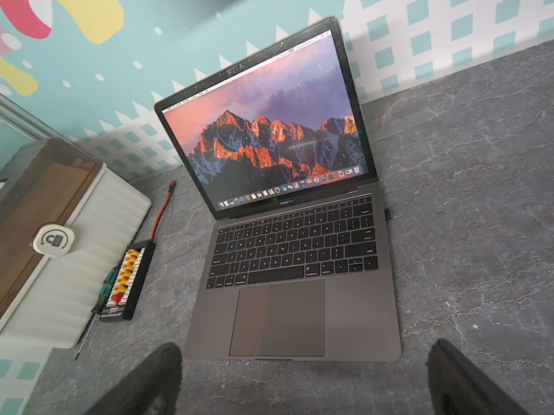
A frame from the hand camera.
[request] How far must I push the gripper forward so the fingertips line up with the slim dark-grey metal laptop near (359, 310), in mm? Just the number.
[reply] 175
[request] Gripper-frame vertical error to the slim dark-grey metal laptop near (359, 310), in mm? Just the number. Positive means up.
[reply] -155
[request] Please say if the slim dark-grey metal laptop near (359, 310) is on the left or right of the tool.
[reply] right
